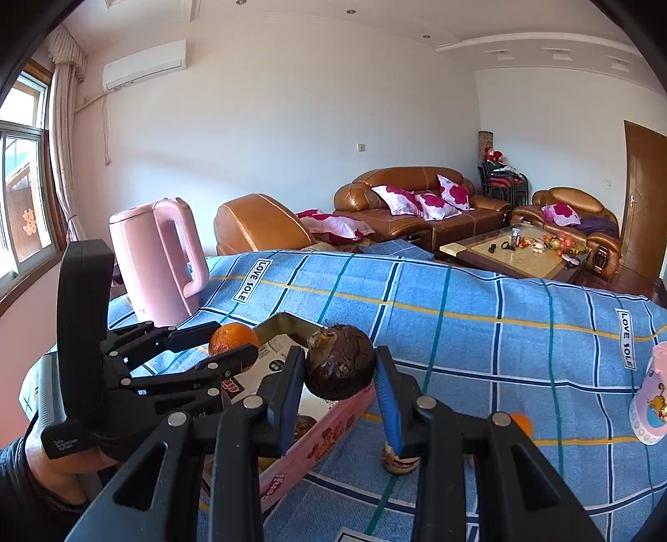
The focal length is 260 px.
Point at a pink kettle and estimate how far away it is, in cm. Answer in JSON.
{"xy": [151, 257], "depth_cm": 33.5}
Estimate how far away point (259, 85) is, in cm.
172.9
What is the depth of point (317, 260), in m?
0.424
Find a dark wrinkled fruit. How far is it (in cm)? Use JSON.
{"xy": [341, 356], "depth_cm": 10.5}
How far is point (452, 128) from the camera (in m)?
2.910
